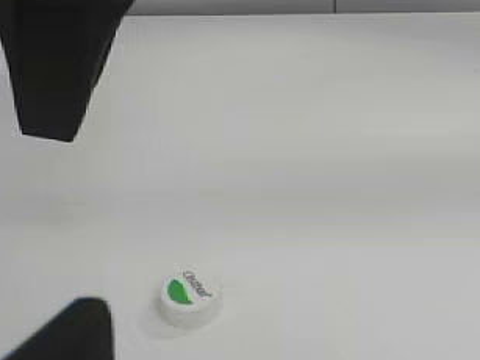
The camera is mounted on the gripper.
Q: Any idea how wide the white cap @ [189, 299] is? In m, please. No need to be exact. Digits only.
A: 0.03
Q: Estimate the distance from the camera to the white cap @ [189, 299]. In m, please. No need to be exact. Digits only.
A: 0.41
